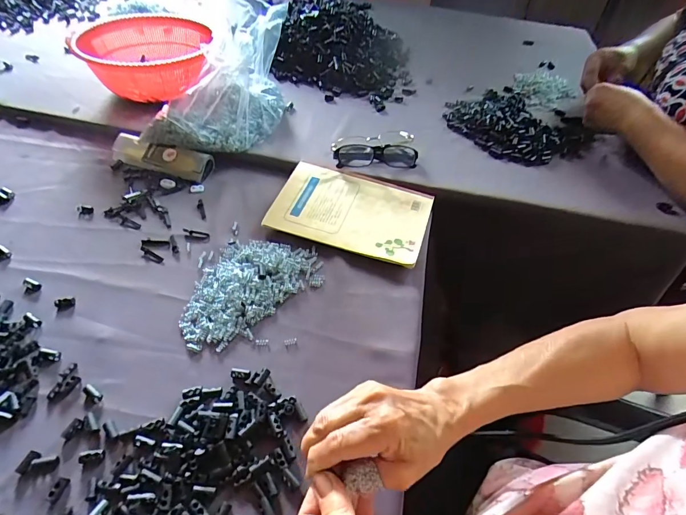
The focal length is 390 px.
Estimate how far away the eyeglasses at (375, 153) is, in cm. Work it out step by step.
Edges: (333, 155), (418, 156)
Actual size: about 13.0 cm
Size in pixels = sqrt((418 - 333)^2 + (156 - 155)^2) = 85 px
Depth = focal length * actual size / size in pixels = 390 * 13.0 / 85 = 59.6 cm
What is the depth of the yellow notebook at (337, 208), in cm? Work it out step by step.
Edges: (279, 192), (425, 233)
Actual size: about 20.9 cm
Size in pixels = sqrt((425 - 279)^2 + (233 - 192)^2) = 152 px
Depth = focal length * actual size / size in pixels = 390 * 20.9 / 152 = 53.6 cm
